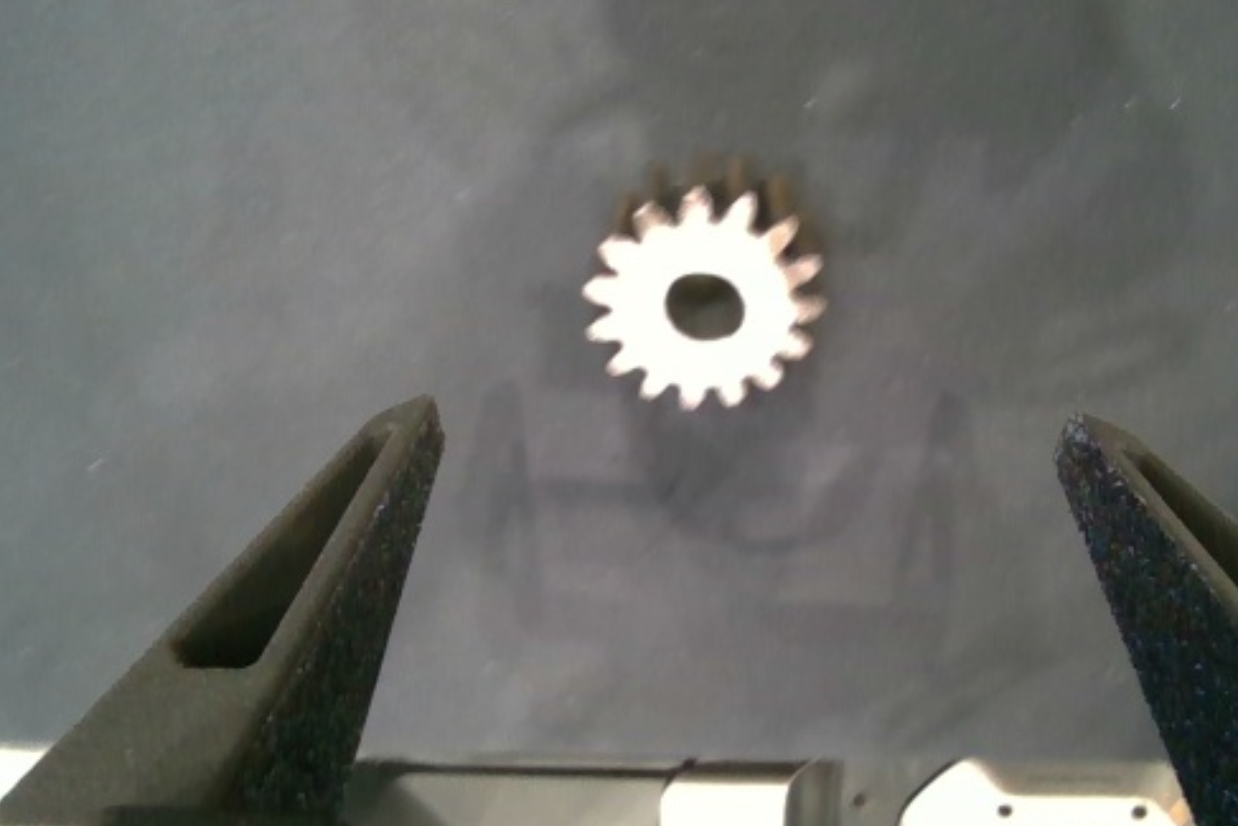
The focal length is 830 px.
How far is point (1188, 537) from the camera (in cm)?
9.4
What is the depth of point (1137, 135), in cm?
15.1
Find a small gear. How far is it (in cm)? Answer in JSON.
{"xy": [685, 245], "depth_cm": 13.8}
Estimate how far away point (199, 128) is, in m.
0.150
